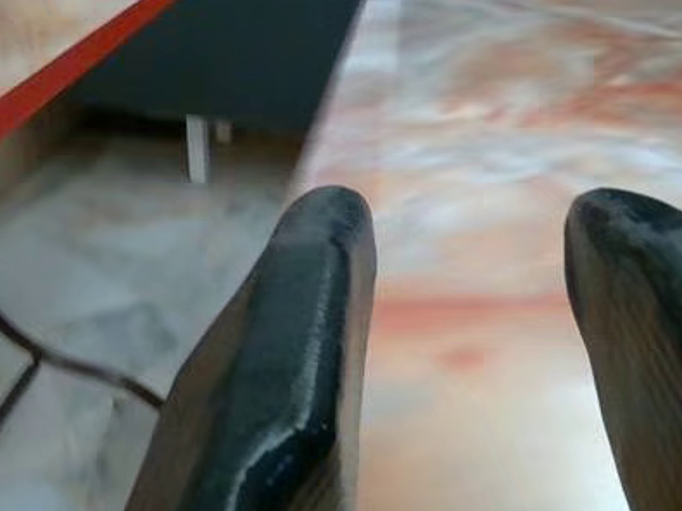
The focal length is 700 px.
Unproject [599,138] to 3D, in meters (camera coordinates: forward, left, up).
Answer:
(0.338, -0.127, 0.057)

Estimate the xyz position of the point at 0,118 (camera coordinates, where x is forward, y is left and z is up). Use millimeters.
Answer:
(355, 168, 68)

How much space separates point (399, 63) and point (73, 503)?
32.28 inches

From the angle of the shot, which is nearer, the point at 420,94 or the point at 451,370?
the point at 451,370

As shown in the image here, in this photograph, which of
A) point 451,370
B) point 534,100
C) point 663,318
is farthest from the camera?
point 534,100

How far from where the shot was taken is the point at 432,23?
0.54m

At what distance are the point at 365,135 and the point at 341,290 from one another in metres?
0.27

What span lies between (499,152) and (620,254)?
249mm

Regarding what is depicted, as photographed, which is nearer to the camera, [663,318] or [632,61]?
[663,318]

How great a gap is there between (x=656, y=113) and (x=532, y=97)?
2.67 inches

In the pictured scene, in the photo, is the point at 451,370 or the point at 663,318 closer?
the point at 663,318

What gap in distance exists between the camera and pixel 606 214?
0.09 meters

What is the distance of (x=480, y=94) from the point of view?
393 mm

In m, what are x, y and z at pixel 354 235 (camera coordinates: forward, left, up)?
(0.083, -0.002, 0.002)

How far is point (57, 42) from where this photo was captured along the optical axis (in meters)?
0.43

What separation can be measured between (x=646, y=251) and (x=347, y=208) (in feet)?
0.12

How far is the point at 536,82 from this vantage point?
416mm

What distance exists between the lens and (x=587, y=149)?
0.33 m

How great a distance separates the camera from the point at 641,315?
71mm

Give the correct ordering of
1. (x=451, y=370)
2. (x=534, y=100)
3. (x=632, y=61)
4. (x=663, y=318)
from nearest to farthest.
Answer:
(x=663, y=318), (x=451, y=370), (x=534, y=100), (x=632, y=61)

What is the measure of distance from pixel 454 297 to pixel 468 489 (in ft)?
0.25

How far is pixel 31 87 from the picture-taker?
1.251ft

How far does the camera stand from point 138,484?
66 millimetres
